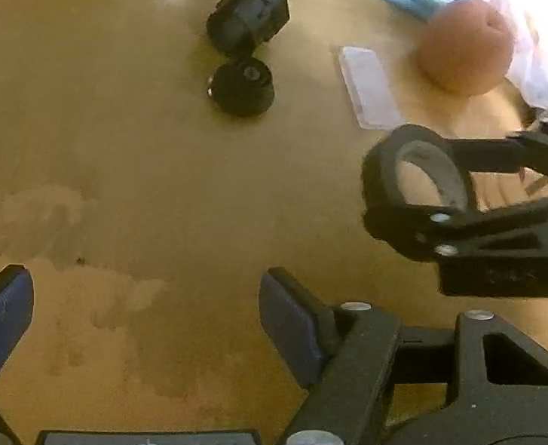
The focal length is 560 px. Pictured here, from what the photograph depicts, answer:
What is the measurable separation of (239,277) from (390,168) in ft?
0.332

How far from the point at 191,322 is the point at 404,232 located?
0.118 m

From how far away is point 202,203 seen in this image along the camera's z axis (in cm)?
31.9

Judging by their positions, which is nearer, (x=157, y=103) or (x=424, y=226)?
(x=424, y=226)

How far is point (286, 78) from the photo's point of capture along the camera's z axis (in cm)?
37.9

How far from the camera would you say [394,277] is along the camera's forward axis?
1.144 ft

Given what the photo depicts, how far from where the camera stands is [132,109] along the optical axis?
32.5cm

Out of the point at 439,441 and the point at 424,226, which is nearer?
the point at 439,441

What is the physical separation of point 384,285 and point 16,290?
260 millimetres

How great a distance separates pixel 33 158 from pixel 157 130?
7.7 centimetres

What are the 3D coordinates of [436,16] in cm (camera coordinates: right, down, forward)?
(13.4, -15.5, 41.0)

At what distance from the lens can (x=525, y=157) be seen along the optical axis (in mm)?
282

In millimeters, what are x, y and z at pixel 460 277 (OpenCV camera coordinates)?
(75, 23, 216)

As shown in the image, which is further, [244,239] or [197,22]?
[197,22]

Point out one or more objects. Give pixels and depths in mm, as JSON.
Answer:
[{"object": "tape roll", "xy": [379, 169], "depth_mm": 280}, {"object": "cap", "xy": [243, 87], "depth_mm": 340}, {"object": "cylinder", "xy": [247, 16], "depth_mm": 339}, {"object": "case", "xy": [368, 87], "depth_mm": 393}]

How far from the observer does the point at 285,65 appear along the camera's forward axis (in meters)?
0.384

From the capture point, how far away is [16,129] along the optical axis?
11.47 inches

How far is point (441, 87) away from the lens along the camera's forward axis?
437 mm
